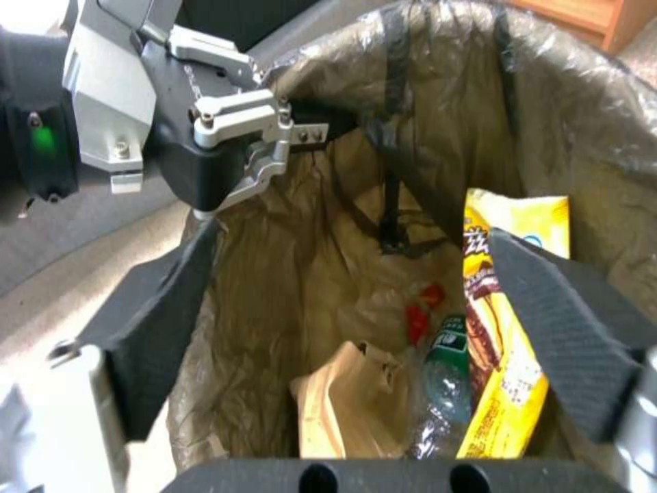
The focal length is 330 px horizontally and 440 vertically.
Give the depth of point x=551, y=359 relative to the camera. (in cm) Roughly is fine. The camera is 9 cm from point x=551, y=359.
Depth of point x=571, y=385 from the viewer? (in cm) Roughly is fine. Roughly 8 cm from the viewpoint.
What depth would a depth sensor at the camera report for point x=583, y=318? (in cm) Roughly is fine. Close to 8 cm.
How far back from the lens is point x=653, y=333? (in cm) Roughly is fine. It's about 7 cm away.
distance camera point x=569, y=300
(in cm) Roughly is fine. Looks like 8 cm.
